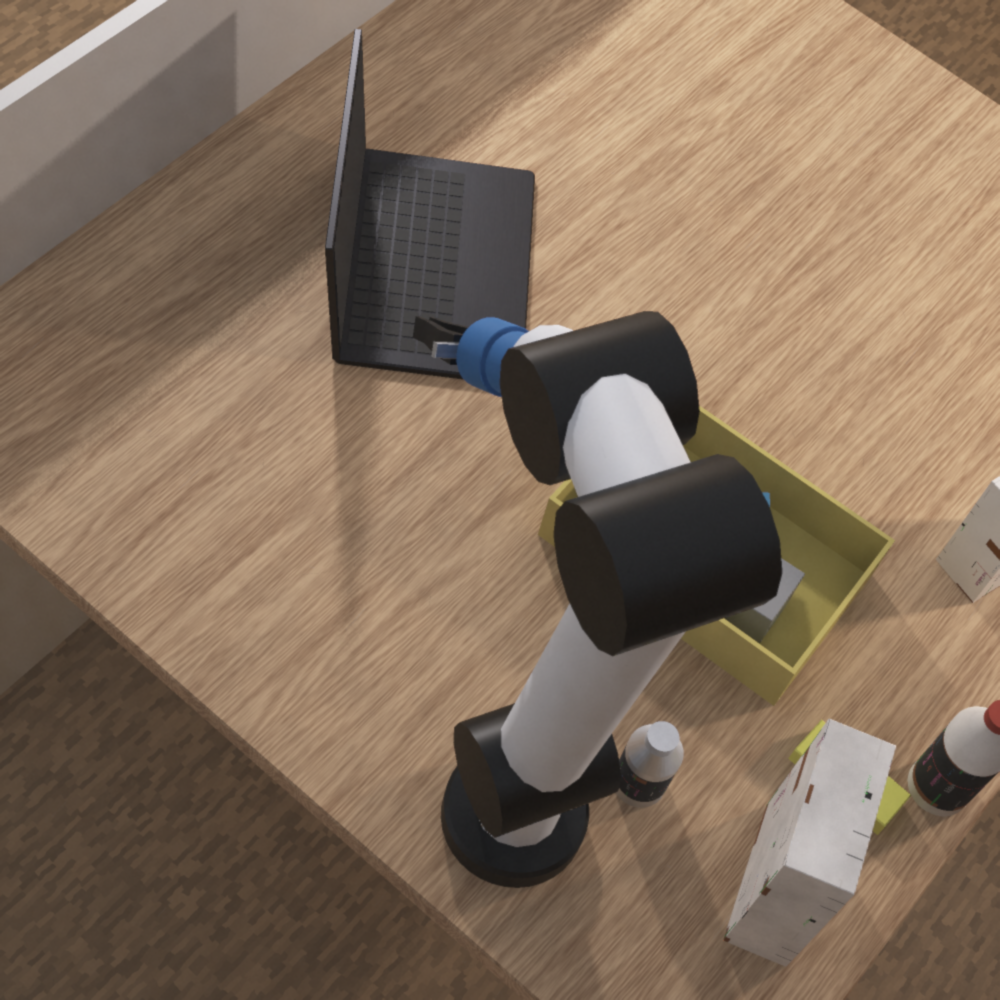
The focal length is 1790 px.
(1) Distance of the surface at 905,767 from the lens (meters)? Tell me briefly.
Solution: 1.79 m, roughly.
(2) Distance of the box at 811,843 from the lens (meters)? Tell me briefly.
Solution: 1.50 m, roughly.
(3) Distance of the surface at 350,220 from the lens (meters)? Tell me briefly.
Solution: 1.95 m, roughly.
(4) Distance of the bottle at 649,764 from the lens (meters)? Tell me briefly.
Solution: 1.65 m, roughly.
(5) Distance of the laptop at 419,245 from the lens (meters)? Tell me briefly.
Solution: 2.03 m, roughly.
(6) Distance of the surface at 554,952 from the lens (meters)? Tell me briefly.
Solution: 1.64 m, roughly.
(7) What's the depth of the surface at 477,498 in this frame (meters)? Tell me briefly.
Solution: The camera is 1.88 m from the surface at 477,498.
